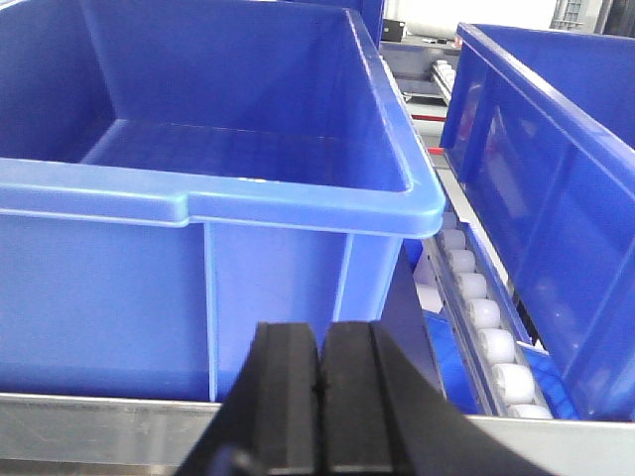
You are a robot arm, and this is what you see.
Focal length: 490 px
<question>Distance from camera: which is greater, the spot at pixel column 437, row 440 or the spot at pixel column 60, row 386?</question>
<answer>spot at pixel column 60, row 386</answer>
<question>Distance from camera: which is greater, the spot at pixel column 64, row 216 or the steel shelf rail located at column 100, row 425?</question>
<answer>steel shelf rail located at column 100, row 425</answer>
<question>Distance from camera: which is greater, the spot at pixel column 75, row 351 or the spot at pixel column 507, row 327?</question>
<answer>spot at pixel column 507, row 327</answer>
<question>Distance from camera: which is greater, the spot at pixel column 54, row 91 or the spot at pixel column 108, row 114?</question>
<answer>spot at pixel column 108, row 114</answer>
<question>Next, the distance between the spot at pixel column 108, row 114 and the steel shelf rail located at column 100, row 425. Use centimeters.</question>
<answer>47.5</answer>
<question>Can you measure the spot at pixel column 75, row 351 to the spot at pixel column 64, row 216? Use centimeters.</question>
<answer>10.8</answer>
